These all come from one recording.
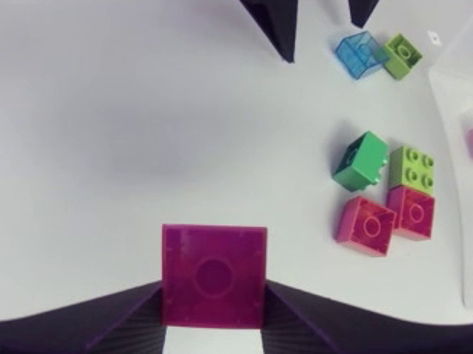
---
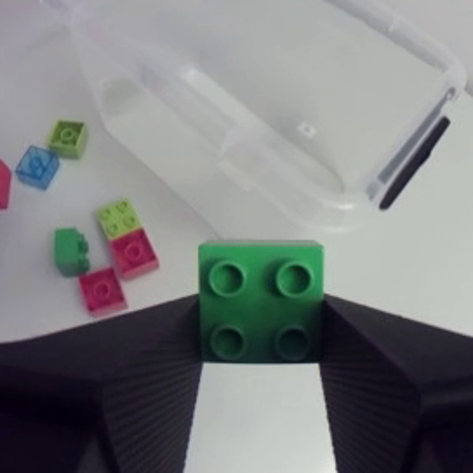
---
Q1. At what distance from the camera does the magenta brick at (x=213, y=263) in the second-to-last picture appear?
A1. 9.7 centimetres

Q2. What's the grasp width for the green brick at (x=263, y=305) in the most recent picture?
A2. 3.1 centimetres

